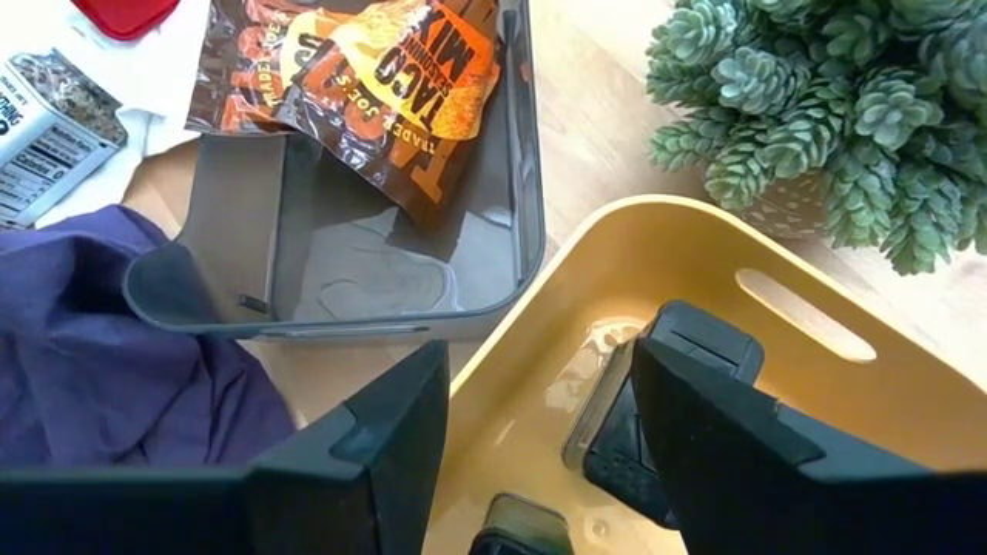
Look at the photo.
- end effector to the grey tray located at x=370, y=264 axial: 0.138 m
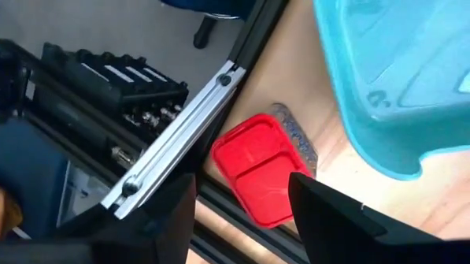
- end effector to the red tray located at x=261, y=169 axial: 0.046 m
